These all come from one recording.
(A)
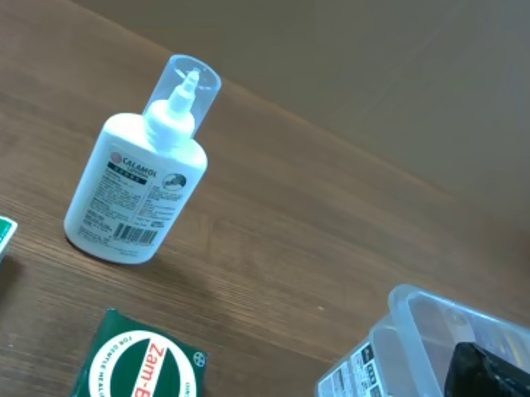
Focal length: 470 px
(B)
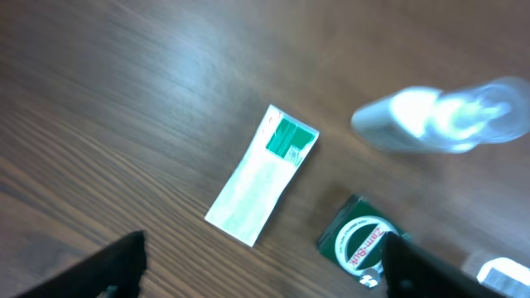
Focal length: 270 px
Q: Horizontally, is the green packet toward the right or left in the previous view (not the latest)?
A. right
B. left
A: B
